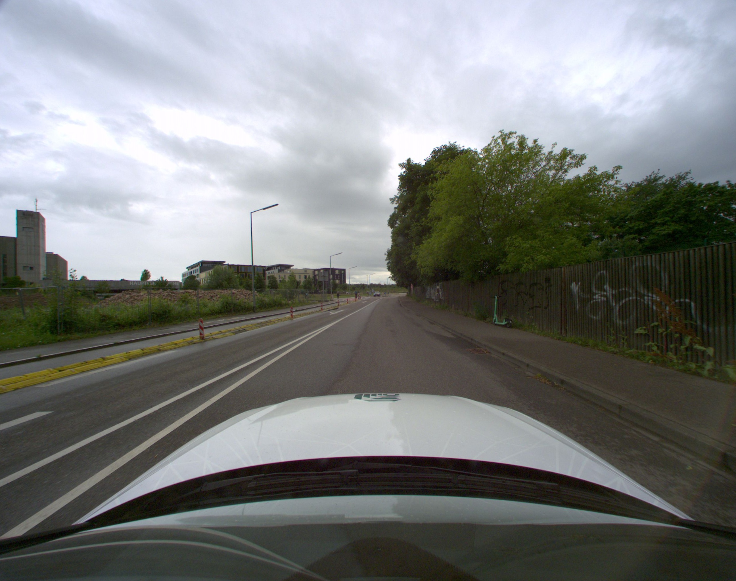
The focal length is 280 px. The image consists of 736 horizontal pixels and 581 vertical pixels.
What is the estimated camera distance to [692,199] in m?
38.2

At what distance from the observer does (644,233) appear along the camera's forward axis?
1665 inches

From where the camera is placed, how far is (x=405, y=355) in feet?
22.4

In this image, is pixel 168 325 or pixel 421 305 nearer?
pixel 168 325

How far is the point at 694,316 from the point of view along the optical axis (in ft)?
15.5

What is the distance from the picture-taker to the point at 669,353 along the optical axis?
16.8 ft

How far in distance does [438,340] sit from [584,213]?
9373mm

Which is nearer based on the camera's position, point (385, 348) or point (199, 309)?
point (385, 348)

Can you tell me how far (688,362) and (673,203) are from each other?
52.0 metres

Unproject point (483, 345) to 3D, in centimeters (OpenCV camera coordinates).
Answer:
(302, 153, 756)

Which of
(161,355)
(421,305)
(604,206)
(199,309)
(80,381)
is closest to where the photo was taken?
(80,381)

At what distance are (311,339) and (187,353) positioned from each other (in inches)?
137

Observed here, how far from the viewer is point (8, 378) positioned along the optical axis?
18.7 ft

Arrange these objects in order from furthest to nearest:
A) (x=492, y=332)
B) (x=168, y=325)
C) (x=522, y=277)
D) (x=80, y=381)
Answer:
1. (x=168, y=325)
2. (x=522, y=277)
3. (x=492, y=332)
4. (x=80, y=381)

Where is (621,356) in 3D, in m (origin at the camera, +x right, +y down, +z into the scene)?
(5.02, 1.35, 5.56)

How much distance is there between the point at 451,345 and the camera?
26.6 feet

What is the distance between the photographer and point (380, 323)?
1377 cm

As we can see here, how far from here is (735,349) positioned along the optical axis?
419 centimetres

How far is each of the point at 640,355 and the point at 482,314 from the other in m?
7.16

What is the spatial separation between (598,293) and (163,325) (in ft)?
60.5

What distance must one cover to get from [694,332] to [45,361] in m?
14.6

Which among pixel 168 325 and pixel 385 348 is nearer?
pixel 385 348

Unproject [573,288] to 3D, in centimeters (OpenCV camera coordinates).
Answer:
(551, -1, 757)
